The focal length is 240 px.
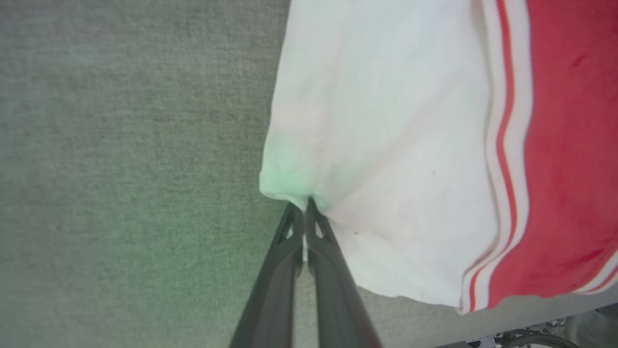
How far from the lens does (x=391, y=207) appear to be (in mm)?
93

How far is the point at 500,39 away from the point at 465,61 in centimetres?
1.4

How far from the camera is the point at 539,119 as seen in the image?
92 mm

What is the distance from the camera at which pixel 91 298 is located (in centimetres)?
9.2

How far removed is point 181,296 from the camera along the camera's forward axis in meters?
0.098

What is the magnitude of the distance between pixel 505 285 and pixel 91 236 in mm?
193

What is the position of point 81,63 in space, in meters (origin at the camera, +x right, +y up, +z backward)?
(-0.067, 0.030, -0.067)

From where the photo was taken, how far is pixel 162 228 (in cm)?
8.6

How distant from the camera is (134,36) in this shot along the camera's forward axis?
2.63 inches

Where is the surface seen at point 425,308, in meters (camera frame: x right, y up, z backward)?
(0.064, -0.078, -0.126)

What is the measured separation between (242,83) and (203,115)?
16 millimetres

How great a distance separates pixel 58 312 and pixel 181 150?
0.306 ft

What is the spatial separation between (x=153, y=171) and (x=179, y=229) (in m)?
0.024

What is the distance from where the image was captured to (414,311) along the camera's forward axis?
4.94 inches

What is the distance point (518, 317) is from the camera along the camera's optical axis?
14.9 centimetres

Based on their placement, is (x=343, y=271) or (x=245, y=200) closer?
(x=343, y=271)

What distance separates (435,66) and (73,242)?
0.471 feet

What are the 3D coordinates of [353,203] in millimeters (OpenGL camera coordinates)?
(17, -14, -90)

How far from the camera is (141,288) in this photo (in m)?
0.094
